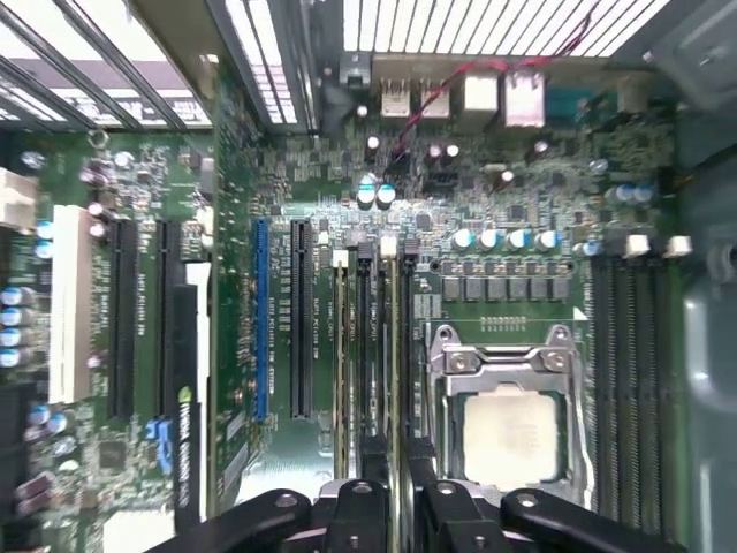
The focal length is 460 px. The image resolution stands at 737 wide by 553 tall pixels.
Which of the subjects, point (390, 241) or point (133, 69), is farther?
point (390, 241)

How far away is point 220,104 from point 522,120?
12.4 centimetres

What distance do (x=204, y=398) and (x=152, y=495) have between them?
0.333 ft

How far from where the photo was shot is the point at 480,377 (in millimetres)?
211

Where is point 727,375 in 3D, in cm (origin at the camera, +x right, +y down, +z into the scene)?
(16.1, 4.2, 20.2)

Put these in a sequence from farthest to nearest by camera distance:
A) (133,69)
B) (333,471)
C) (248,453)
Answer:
(333,471)
(248,453)
(133,69)

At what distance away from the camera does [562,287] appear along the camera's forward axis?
0.215m

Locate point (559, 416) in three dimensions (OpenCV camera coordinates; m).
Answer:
(0.089, 0.063, 0.212)

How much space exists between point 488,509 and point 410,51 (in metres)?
0.166

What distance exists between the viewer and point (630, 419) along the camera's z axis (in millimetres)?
217

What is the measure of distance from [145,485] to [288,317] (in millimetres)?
101

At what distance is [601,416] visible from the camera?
216 mm

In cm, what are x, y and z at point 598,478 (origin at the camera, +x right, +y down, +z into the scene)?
(10.9, 9.3, 21.4)

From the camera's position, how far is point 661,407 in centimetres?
21.8

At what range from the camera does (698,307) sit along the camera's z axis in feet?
0.715

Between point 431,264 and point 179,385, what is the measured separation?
124 mm

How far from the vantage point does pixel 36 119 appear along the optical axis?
0.199 metres

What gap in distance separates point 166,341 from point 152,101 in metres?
0.104

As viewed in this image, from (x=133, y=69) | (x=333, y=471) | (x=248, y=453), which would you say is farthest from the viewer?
(x=333, y=471)

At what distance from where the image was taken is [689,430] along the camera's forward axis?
217 mm

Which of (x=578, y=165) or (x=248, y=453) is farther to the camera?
(x=578, y=165)

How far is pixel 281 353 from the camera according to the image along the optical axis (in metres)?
0.214

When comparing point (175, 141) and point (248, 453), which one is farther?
point (175, 141)
